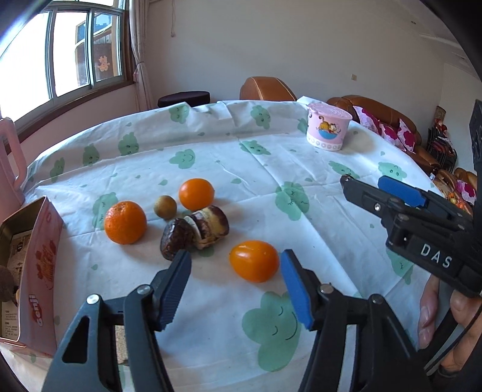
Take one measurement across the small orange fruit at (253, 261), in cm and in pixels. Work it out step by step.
Real size ≈ 3.4 cm
Opposite edges: (252, 240), (255, 283)
Apparent size = sqrt((255 - 252)^2 + (283 - 240)^2) = 43 px
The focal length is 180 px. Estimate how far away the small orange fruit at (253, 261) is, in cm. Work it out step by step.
Distance = focal length * real size / apparent size = 180 * 3.4 / 43 = 14.2 cm
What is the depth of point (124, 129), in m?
0.306
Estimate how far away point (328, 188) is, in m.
0.247
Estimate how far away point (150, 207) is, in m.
0.207
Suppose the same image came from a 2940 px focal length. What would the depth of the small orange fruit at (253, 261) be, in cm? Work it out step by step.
Distance = focal length * real size / apparent size = 2940 * 3.4 / 43 = 232.5 cm
